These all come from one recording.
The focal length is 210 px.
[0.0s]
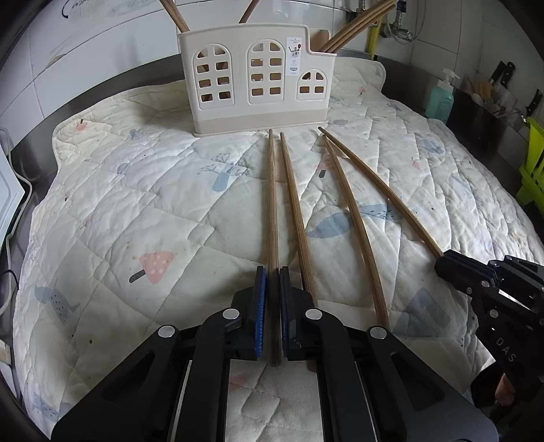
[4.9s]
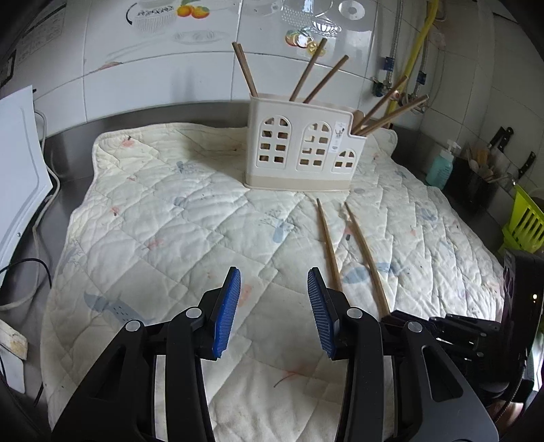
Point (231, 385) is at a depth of 0.121 m.
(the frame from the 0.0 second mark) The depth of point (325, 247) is 0.140 m.
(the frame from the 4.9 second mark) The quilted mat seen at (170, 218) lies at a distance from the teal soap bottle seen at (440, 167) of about 0.677 m.
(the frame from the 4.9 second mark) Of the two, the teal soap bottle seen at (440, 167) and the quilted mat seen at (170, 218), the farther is the teal soap bottle.
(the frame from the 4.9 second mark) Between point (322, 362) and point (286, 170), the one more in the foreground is point (322, 362).
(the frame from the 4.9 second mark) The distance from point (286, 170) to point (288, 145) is 0.042 m.
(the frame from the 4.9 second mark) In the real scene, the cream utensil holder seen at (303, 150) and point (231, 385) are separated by 0.300 m, point to point.
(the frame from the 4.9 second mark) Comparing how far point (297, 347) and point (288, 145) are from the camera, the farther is point (288, 145).
